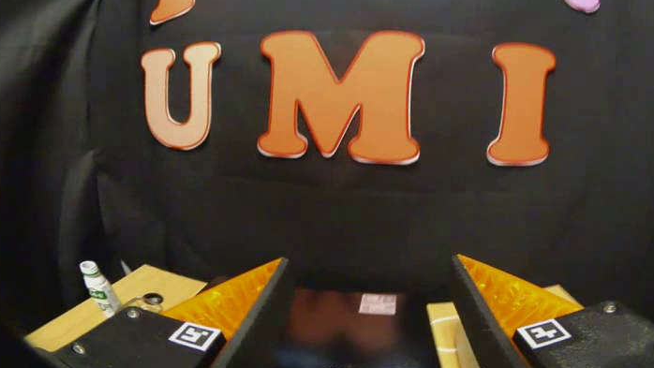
Is the point at 117,49 in excess of 42 centimetres from the lens?
(A) Yes (B) No
(A)
What's farther from the viewpoint: the point at 400,47 or the point at 329,202?
(A) the point at 400,47 (B) the point at 329,202
(B)
How far does the camera sit from the point at 532,136?
(A) 54.9 centimetres (B) 25.6 centimetres (C) 5.6 centimetres (D) 12.0 centimetres
(A)
What's the range from the camera to the point at 188,86?
(A) 33.8 centimetres (B) 70.0 centimetres
(B)
Say the depth of the point at 381,272.
(A) 67.7 centimetres (B) 41.7 centimetres (C) 178.6 centimetres (D) 109.9 centimetres
(A)
For this image, determine the depth of the point at 195,210.
(A) 25.1 centimetres (B) 43.9 centimetres (C) 14.3 centimetres (D) 76.7 centimetres
(D)
